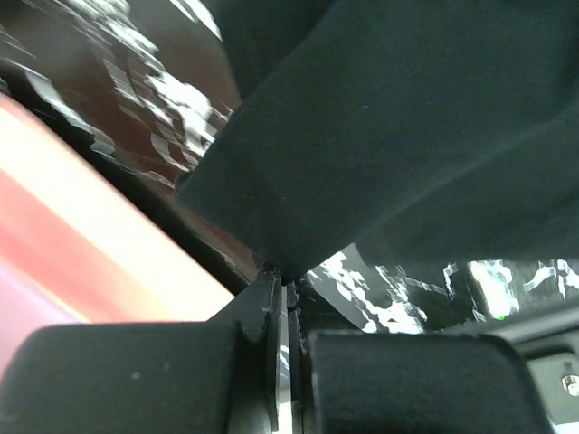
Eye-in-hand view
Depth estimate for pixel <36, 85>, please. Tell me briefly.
Pixel <36, 85> sits 26.8 centimetres from the camera.
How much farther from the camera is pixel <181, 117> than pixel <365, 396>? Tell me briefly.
The depth gap between pixel <365, 396> and the farther pixel <181, 117> is 22.0 centimetres.
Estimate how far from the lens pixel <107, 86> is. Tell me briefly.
The camera sees pixel <107, 86> at a depth of 25.5 centimetres.
